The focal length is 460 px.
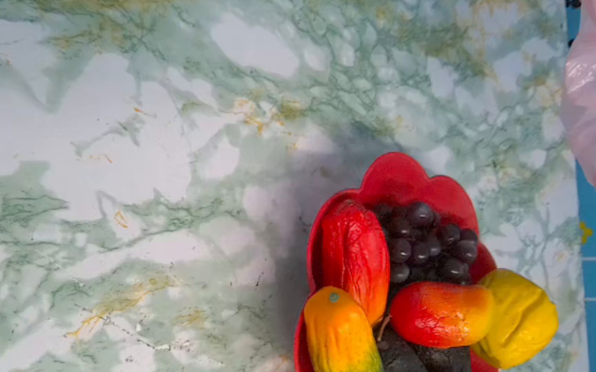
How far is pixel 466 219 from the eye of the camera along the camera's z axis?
459mm

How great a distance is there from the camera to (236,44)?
372 mm

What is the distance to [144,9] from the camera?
0.32 metres

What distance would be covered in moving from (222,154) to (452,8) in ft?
1.20

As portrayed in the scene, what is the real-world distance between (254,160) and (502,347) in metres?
0.25

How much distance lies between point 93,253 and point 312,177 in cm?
19.7

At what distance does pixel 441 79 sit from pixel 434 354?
0.937 feet

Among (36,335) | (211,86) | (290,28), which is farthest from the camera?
(290,28)

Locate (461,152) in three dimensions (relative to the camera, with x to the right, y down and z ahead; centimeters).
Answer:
(17.9, -3.4, 56.1)

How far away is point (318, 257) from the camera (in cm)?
34.9

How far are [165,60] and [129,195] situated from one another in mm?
97

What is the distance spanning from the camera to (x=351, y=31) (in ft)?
1.52

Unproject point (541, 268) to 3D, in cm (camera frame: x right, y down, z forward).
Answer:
(30.9, 10.3, 64.9)

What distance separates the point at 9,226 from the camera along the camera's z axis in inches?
9.79

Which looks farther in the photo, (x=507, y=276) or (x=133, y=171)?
(x=507, y=276)

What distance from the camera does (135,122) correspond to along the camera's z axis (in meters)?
0.31

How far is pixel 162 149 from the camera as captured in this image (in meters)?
0.32

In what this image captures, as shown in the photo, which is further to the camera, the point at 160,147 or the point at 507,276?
the point at 507,276

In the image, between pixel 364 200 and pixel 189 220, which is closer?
pixel 189 220

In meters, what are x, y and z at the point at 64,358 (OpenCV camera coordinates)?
(-0.143, 0.099, 0.259)

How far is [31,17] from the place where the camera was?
273 mm

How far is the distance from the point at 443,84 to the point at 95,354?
1.476ft

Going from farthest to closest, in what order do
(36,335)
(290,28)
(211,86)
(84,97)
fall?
1. (290,28)
2. (211,86)
3. (84,97)
4. (36,335)
